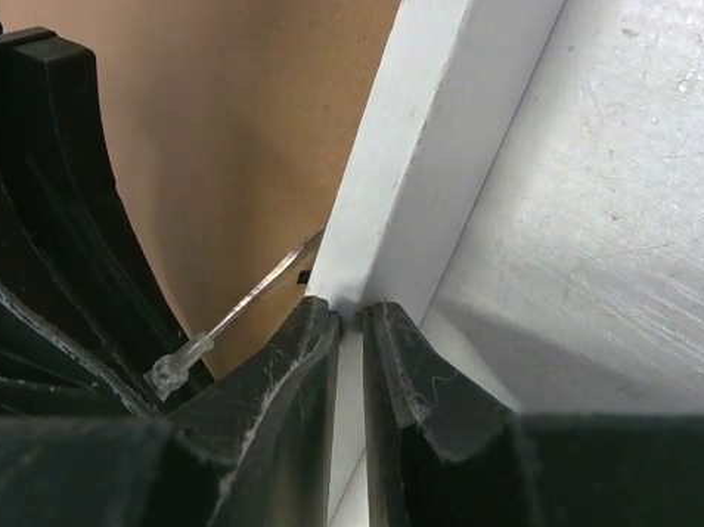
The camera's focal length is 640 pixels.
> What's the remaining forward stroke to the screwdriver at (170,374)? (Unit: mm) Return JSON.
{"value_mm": 6}
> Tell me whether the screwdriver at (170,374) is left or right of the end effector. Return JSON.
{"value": "left"}
